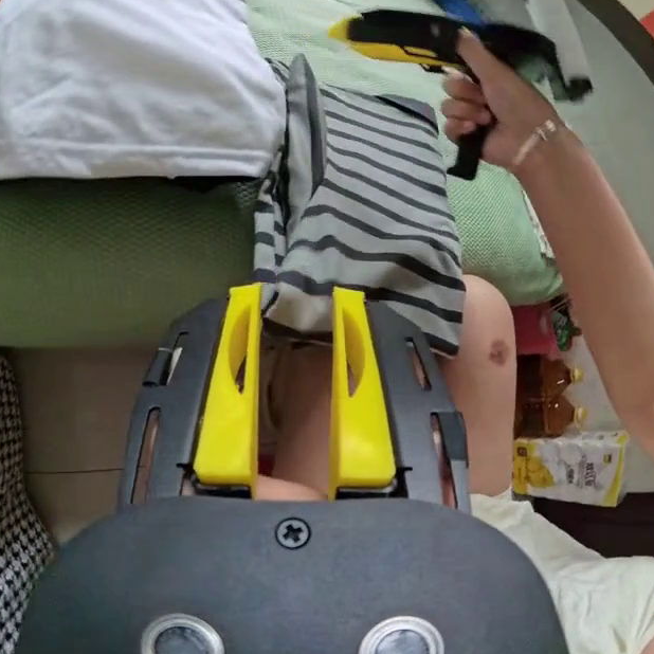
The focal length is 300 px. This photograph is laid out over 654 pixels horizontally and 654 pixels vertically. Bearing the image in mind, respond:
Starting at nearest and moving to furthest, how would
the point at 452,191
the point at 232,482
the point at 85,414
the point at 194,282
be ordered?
the point at 232,482
the point at 194,282
the point at 452,191
the point at 85,414

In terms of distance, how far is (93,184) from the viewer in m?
0.22

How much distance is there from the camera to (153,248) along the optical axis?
0.892 ft

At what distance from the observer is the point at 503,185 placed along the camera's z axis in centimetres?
61.3

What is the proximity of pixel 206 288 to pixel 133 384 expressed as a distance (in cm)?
52.8

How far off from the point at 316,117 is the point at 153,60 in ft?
0.58

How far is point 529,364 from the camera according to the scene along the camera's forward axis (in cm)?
128.0

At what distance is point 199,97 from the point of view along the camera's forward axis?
0.20 m

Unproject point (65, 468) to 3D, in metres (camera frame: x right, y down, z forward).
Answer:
(-0.661, 0.382, 0.525)

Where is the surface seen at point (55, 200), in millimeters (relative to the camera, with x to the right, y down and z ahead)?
(-269, -124, 199)

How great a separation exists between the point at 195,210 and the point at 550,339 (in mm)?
1382

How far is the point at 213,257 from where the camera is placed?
307mm

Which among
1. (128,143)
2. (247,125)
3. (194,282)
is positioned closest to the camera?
(128,143)

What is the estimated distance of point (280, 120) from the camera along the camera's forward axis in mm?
259

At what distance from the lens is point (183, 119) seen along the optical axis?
195 millimetres

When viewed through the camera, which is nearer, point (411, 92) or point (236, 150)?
point (236, 150)

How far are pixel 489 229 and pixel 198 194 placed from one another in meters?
0.53

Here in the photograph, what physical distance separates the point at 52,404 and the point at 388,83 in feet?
3.62

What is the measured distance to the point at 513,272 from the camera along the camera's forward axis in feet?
1.95

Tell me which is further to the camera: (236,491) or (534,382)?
(534,382)

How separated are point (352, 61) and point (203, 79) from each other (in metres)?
0.45

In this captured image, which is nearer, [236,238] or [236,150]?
[236,150]

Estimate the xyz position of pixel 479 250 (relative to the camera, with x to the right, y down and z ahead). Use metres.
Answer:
(0.292, -0.140, 0.512)
